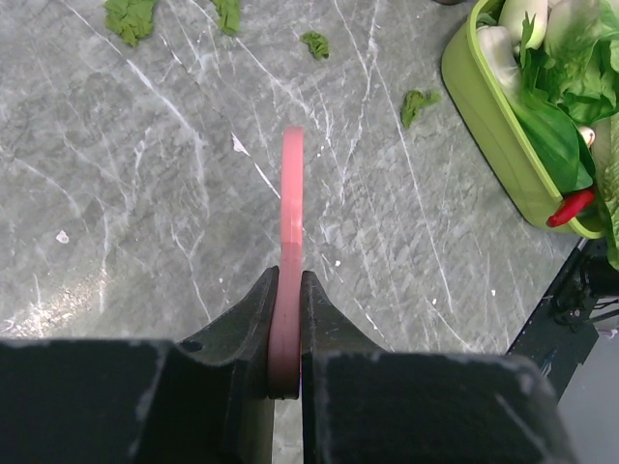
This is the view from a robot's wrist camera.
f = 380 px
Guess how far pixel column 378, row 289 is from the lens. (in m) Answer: 0.433
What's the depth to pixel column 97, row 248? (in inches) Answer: 12.5
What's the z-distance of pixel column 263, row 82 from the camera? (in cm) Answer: 40.5
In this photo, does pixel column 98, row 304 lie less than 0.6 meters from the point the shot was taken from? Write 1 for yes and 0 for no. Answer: 1
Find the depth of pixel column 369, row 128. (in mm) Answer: 458
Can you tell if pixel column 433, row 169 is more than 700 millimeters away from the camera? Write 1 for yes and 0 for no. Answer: 0
